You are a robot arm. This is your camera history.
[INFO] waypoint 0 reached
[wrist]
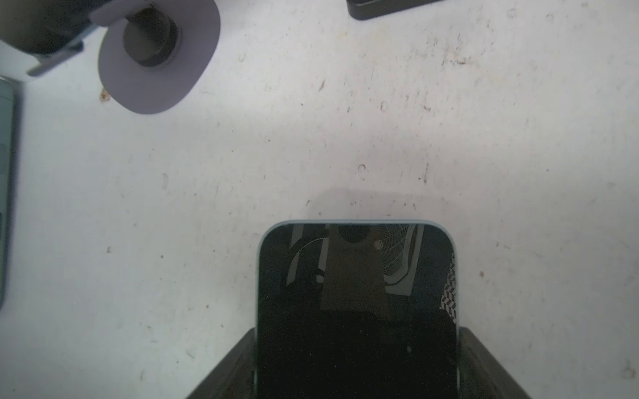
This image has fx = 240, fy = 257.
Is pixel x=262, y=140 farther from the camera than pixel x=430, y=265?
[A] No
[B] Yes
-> [B] Yes
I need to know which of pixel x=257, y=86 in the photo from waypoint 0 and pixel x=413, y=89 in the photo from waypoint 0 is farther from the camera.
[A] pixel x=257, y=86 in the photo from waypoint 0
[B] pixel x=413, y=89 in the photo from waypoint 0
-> [A] pixel x=257, y=86 in the photo from waypoint 0
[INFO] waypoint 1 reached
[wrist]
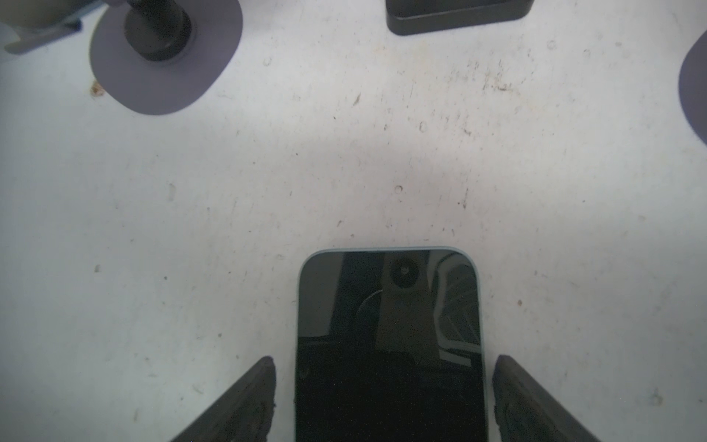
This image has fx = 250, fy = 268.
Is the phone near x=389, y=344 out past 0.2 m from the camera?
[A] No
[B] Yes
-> [A] No
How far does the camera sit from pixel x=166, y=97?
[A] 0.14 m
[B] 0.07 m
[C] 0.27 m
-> [A] 0.14 m
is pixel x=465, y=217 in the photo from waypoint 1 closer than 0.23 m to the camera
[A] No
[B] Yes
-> [B] Yes
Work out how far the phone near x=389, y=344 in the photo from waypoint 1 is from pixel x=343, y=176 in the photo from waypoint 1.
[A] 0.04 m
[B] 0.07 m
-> [B] 0.07 m
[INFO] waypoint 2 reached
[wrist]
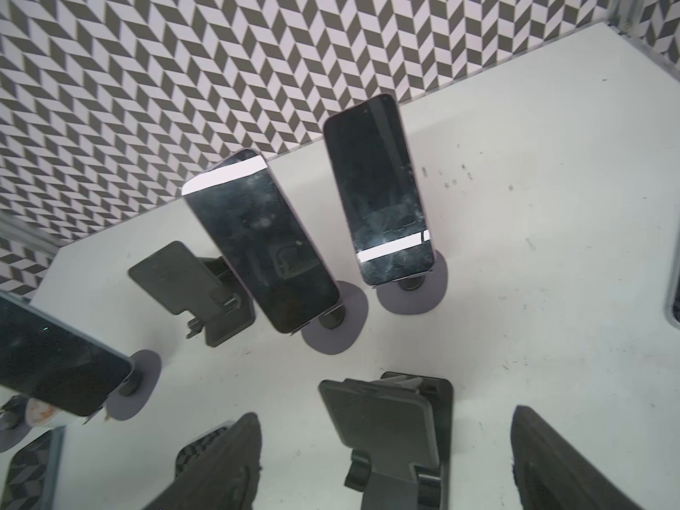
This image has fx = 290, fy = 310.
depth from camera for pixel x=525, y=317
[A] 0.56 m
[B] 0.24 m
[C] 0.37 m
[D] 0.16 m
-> [B] 0.24 m
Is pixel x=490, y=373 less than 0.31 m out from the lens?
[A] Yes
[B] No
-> [A] Yes
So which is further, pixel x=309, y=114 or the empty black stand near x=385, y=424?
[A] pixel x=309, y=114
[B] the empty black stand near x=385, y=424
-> [A] pixel x=309, y=114
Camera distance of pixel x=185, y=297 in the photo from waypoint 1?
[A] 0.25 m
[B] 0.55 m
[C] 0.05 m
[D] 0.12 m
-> [D] 0.12 m
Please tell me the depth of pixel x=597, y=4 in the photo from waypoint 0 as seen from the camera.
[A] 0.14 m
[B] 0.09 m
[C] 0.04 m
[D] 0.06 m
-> [B] 0.09 m
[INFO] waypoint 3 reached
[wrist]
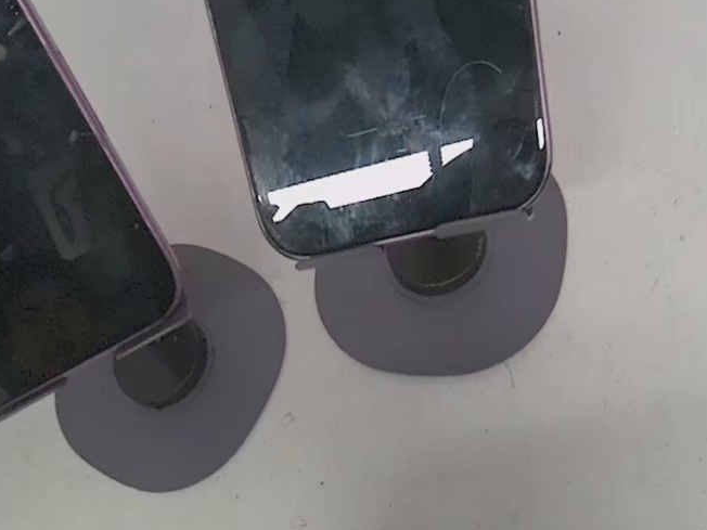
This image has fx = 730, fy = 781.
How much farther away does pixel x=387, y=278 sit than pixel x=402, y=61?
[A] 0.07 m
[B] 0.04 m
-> [A] 0.07 m
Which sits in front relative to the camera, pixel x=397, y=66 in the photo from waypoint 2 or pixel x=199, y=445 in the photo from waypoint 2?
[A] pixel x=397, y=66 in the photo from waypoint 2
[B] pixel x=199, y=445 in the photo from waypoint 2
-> [B] pixel x=199, y=445 in the photo from waypoint 2
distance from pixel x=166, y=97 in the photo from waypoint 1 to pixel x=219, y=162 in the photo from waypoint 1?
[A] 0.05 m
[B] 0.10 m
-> [A] 0.05 m
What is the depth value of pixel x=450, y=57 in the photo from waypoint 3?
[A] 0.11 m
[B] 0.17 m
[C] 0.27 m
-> [B] 0.17 m
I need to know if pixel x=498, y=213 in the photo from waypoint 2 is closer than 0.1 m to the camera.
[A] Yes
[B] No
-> [B] No
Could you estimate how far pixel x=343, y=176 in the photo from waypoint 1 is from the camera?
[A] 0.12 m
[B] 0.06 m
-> [A] 0.12 m
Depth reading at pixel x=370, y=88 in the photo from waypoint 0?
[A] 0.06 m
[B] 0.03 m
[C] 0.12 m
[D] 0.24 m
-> [C] 0.12 m
